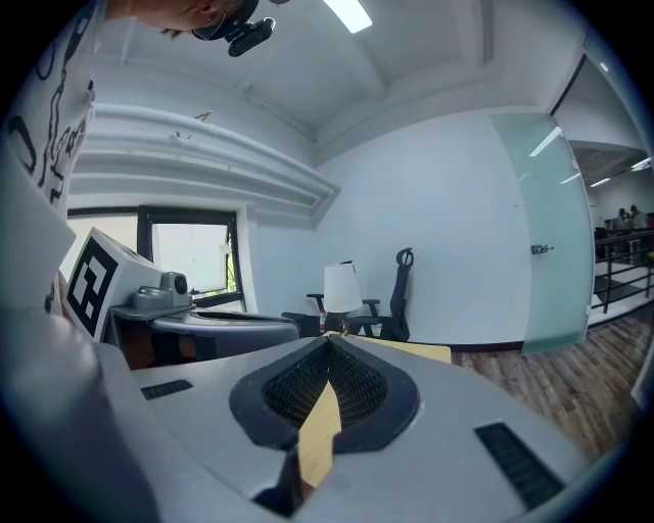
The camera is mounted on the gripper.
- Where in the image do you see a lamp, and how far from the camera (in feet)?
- (339, 289), 1.9 feet
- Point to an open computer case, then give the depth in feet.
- No open computer case in view
